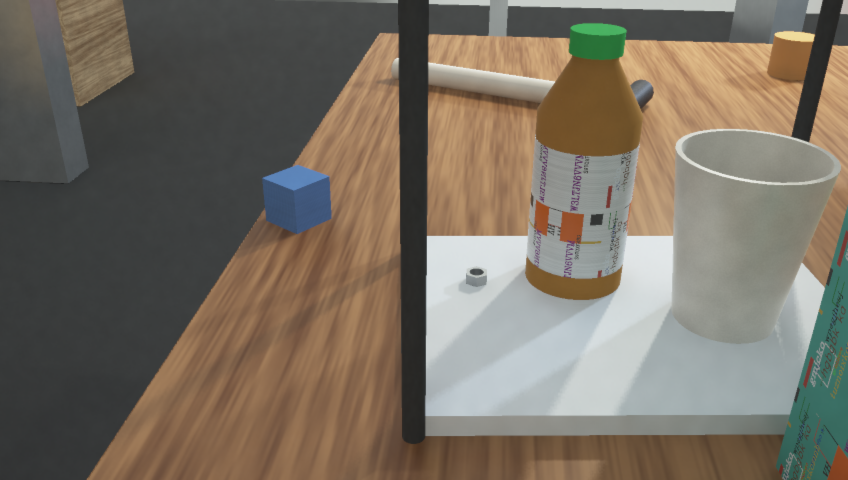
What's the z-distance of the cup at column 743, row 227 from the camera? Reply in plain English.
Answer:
The camera sees the cup at column 743, row 227 at a depth of 39.6 cm.
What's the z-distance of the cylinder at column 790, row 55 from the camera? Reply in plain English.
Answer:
The camera sees the cylinder at column 790, row 55 at a depth of 94.3 cm.
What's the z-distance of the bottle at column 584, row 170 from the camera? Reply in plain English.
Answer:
The camera sees the bottle at column 584, row 170 at a depth of 43.8 cm.
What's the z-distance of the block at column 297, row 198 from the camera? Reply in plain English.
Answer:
The camera sees the block at column 297, row 198 at a depth of 56.9 cm.
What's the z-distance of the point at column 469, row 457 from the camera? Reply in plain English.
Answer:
The camera sees the point at column 469, row 457 at a depth of 37.3 cm.
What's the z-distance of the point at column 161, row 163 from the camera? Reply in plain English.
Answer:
The camera sees the point at column 161, row 163 at a depth of 254.1 cm.
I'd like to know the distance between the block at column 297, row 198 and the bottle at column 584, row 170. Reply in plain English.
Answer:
distance from the block at column 297, row 198 to the bottle at column 584, row 170 is roughly 22.2 cm
